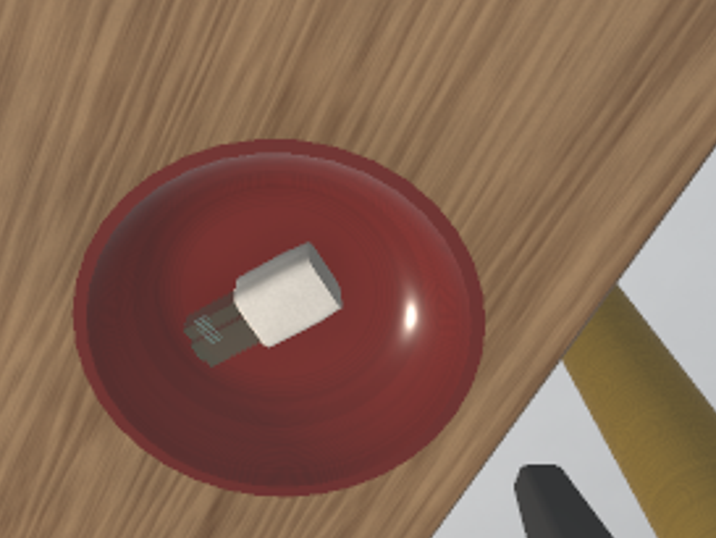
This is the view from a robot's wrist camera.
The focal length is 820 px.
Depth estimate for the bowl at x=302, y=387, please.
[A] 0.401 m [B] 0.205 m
[B] 0.205 m
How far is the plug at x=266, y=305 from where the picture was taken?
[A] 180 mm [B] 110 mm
[A] 180 mm
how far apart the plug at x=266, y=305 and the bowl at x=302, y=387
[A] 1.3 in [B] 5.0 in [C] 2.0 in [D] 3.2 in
[A] 1.3 in
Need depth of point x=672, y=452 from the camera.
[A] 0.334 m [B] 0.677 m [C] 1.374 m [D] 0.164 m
[B] 0.677 m
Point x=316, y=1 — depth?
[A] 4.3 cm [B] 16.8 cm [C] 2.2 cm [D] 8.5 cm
[B] 16.8 cm
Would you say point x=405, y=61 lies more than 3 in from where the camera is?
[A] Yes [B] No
[A] Yes
